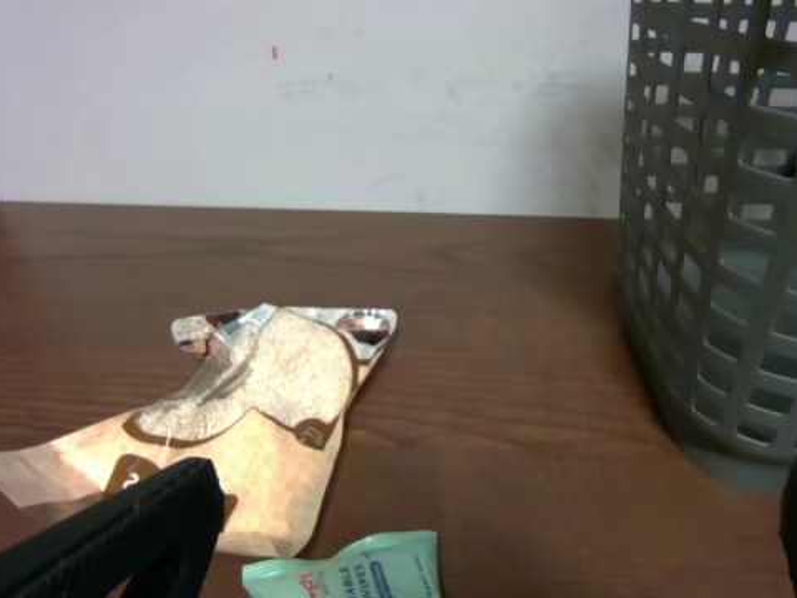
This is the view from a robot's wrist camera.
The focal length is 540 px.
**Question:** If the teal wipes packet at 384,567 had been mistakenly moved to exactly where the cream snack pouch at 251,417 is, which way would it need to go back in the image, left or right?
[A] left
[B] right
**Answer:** B

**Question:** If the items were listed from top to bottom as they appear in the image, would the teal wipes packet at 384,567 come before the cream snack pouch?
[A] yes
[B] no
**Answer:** B

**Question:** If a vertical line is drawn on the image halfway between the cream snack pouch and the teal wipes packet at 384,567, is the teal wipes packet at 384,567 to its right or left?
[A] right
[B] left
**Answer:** A

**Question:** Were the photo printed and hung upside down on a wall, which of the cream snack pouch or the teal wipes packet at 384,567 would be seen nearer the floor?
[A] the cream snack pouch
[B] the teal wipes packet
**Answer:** A

